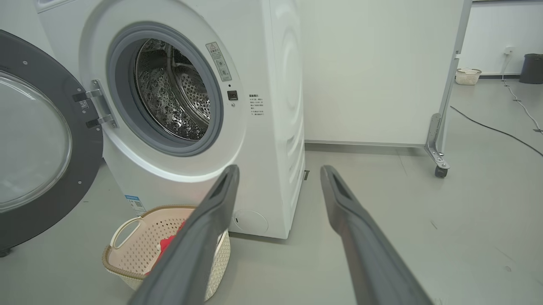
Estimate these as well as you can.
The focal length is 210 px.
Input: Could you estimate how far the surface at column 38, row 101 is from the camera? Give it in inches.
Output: 17.5in
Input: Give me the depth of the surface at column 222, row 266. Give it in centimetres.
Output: 56.7cm
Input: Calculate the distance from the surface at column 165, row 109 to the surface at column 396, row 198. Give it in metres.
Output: 0.909m
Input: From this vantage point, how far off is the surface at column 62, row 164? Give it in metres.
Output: 0.500m
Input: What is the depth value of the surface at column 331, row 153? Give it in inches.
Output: 46.6in
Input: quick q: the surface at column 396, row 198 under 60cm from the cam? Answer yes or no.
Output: no
